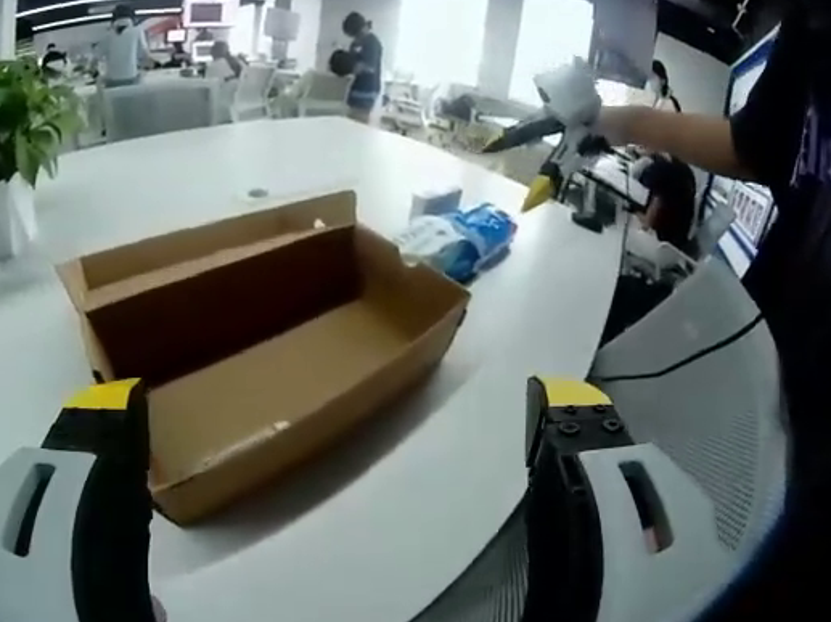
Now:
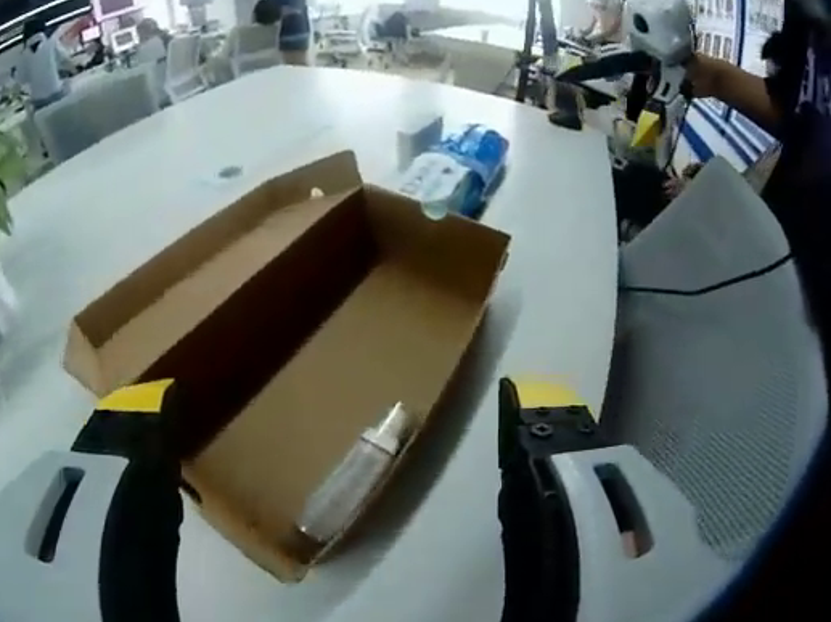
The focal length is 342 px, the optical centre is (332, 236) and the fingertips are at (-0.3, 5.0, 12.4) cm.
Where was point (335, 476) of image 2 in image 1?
[233, 449]
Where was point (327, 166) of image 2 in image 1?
[331, 201]
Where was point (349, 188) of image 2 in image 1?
[343, 223]
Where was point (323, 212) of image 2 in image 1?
[310, 234]
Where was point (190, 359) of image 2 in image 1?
[154, 316]
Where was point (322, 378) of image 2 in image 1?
[262, 372]
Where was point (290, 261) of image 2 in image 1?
[268, 264]
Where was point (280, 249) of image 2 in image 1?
[261, 251]
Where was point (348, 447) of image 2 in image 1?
[256, 430]
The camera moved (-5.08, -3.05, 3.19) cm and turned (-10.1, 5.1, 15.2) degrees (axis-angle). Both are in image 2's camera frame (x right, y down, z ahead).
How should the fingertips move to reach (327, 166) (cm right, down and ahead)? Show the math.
Same point in image 1: (331, 201)
Lens distortion: small
Corrected for the turn = (331, 201) rotated by (10.1, -5.1, -15.2) degrees = (282, 144)
Parallax in x = 282 - 327 = -45 px
Pixels from centre = 282 - 332 = -50 px
Depth = (focal length × move right - pixels from centre × move ahead) / parallax = (342 × (-5.08) - (-50) × 3.19) / (-45) = (-1737.36 - (-159.5)) / (-45) = -1577.86 / (-45) = 35.1 cm
Right of the camera ≈ -0.6 cm
Down from the camera ≈ -7.4 cm
From the fingertips = (right, down, depth) - fingertips = (-0.6, -7.4, 35.1) - (-0.3, 5.0, 12.4) = (-0.3, -12.4, 22.7) cm
Would the fingertips close on that exact spot? no
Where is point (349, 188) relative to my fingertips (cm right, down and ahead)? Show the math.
Same point in image 1: (343, 223)
Lens distortion: small
Corrected for the turn = (343, 223) rotated by (10.1, -5.1, -15.2) degrees = (301, 164)
Parallax in x = 301 - 349 = -48 px
Pixels from centre = 301 - 332 = -31 px
Depth = (focal length × move right - pixels from centre × move ahead) / parallax = (342 × (-5.08) - (-31) × 3.19) / (-48) = (-1737.36 - (-98.89)) / (-48) = -1638.47 / (-48) = 34.1 cm
Right of the camera = (x - centre x) × depth / focal length = (349 - 332) × 34.1 / 342 = 1.7 cm
Down from the camera = (y - centre y) × depth / focal length = (188 - 236) × 34.1 / 342 = -4.8 cm
From the fingertips = (right, down, depth) - fingertips = (1.7, -4.8, 34.1) - (-0.3, 5.0, 12.4) = (2.0, -9.8, 21.7) cm
Would the fingertips close on that exact spot? no
